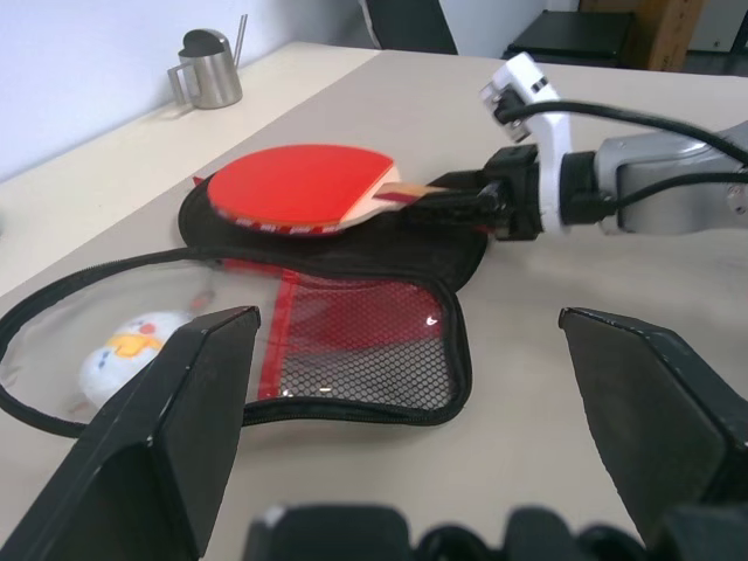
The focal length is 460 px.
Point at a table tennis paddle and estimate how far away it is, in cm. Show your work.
Position in the image: (329, 203)
Endpoints: (207, 190), (443, 190)
Size in the image = 443 - 207 = 236 px
Physical size: about 19.6 cm
Distance = focal length * physical size / size in the image = 460 * 19.6 / 236 = 38.2 cm
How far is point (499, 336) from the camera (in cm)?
29.1
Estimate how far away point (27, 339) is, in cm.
32.6
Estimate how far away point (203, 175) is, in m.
0.507
